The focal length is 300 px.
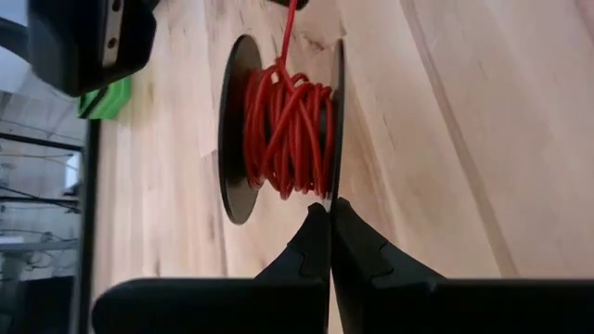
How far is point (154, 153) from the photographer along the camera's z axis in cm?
43.5

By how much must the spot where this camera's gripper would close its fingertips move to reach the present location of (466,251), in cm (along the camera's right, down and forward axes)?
(8.4, 2.7, 5.8)

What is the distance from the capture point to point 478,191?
169 millimetres

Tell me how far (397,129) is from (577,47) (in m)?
0.097

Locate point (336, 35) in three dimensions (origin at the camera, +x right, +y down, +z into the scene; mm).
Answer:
(31, -113, 251)

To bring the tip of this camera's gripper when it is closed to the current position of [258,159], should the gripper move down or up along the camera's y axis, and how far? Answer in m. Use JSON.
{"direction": "up", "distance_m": 0.023}

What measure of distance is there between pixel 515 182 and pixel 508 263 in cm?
4.3

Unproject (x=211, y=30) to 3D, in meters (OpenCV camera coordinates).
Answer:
(-0.114, -0.180, 0.386)

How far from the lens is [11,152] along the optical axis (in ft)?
8.339

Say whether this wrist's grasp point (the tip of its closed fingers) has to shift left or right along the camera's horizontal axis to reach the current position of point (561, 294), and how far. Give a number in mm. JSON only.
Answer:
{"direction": "right", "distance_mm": 20}

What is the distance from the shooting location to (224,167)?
0.108m

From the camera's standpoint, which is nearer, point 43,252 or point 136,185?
point 136,185

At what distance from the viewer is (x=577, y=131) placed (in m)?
0.146

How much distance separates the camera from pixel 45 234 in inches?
93.60

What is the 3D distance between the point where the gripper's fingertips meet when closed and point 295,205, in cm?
14.3

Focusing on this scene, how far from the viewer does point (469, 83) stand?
7.08 inches

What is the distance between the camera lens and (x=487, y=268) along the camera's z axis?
0.160 metres

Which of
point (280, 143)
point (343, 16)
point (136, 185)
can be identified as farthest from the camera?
point (136, 185)

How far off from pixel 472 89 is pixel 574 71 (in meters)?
0.045

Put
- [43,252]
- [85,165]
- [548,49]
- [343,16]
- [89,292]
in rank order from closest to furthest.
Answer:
[548,49] < [343,16] < [89,292] < [85,165] < [43,252]

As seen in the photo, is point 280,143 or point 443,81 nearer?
point 280,143

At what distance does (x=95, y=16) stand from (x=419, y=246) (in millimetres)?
210

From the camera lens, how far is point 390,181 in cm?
20.2

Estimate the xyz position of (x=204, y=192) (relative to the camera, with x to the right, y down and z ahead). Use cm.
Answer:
(-10.7, 2.5, 33.9)

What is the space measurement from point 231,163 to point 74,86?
96 mm

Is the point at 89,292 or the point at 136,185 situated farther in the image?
the point at 89,292

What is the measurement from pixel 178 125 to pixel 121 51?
251mm
